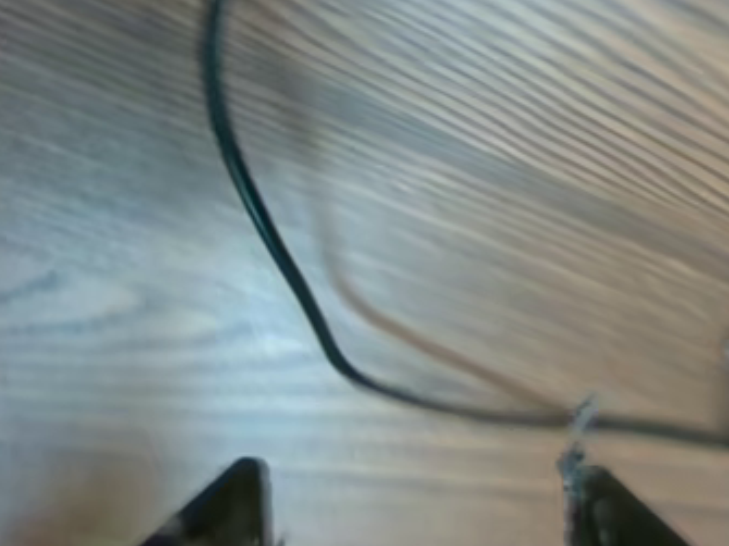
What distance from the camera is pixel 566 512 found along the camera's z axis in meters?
0.333

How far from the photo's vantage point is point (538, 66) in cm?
21.7

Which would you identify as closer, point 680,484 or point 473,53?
point 473,53

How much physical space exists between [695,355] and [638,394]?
0.029 m

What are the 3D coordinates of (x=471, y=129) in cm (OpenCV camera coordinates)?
(3.5, -4.7, 22.7)

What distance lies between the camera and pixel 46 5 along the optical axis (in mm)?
198

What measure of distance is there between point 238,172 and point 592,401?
0.577 ft

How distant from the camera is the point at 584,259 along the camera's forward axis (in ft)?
0.846

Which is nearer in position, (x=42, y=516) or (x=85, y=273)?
(x=85, y=273)

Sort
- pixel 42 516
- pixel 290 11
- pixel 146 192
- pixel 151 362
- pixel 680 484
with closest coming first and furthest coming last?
pixel 290 11
pixel 146 192
pixel 151 362
pixel 42 516
pixel 680 484

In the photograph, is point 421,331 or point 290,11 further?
point 421,331

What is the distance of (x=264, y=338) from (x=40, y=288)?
7.6cm

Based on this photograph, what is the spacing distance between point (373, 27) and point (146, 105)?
71mm

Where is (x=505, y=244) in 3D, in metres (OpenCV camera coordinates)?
(0.051, -0.010, 0.252)

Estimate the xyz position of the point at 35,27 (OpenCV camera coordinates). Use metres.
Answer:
(-0.091, -0.068, 0.201)

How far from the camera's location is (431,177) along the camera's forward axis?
23.5cm

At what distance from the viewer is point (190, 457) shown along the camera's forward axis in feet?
0.957

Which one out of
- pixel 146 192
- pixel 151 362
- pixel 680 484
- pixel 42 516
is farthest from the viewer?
pixel 680 484

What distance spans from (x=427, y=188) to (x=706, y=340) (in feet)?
0.465

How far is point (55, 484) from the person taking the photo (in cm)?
29.3

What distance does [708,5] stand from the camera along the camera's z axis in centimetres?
21.0

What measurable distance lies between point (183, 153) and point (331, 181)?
0.154ft

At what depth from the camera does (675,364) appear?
290mm
